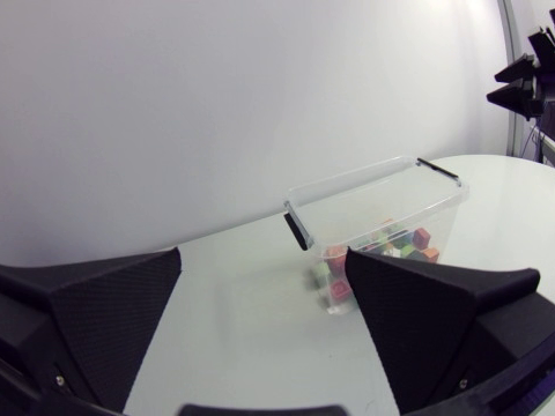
> quick check: the spot at x=113, y=306 or the spot at x=389, y=99 closer to cam?
Closer: the spot at x=113, y=306
> How much more distant from the viewpoint is the spot at x=473, y=133 than the spot at x=360, y=141 in cm?
I'd say 15.7 cm.
> I'd like to know the distance between the spot at x=360, y=141 and the spot at x=116, y=87. Measure in cm.
It comes to 69.3 cm.
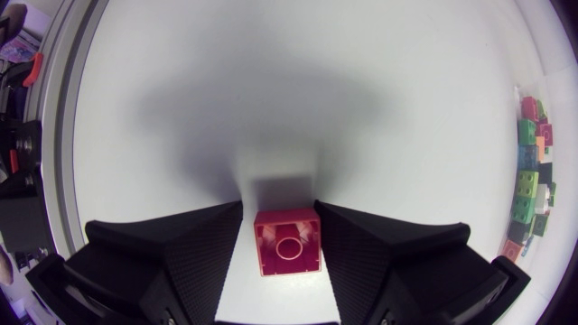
> quick check: the spot at x=122, y=229 or the spot at x=313, y=9 closer to cam?
Closer: the spot at x=122, y=229
> I'd like to know the distance between the spot at x=422, y=159 and the spot at x=147, y=51. Measure in cm.
It comes to 20.6 cm.
